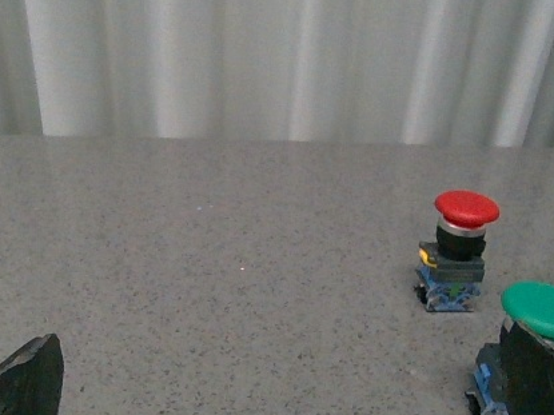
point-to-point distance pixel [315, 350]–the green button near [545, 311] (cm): 13.0
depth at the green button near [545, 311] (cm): 25.3
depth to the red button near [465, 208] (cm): 34.0
